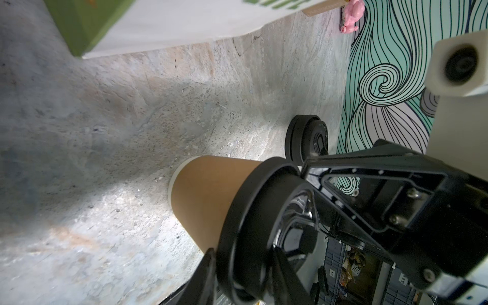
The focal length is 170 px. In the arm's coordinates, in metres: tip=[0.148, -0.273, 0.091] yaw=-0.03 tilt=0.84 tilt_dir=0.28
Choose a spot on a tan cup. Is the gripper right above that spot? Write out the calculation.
Tan cup: pixel (207, 180)
Going straight down, the gripper lands at: (238, 256)
Gap right in the image ≈ 0.009 m (as if seen from straight overhead; perspective puts the point's pixel left of the landing spot)
Gap up in the image ≈ 0.028 m
Image right, in the arm's axes = (cos(yaw), sin(yaw)) = (cos(-0.03), sin(-0.03)) = (1.000, -0.030)
Image up, in the arm's axes = (-sin(yaw), cos(yaw)) = (0.030, 1.000)
Move = gap right × image right + gap up × image up = 0.009 × (1.000, -0.030) + 0.028 × (0.030, 1.000) = (0.010, 0.028) m
New position = tip + move = (0.148, -0.273) + (0.010, 0.028) = (0.158, -0.245) m
Distance to move = √(0.010² + 0.028²) = 0.030 m
Lined up (within 0.02 m)? 0.030 ≥ 0.02, so no
